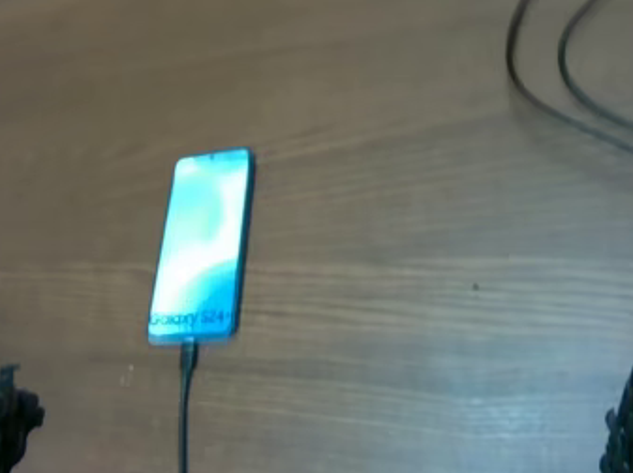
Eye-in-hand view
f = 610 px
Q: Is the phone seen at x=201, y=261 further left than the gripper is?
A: Yes
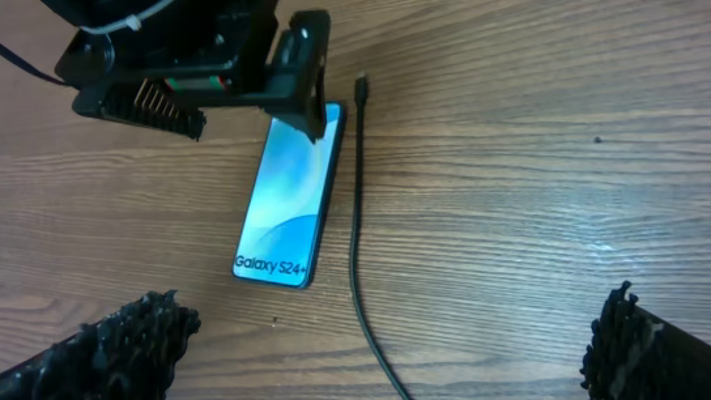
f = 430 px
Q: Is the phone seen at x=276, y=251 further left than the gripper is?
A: Yes
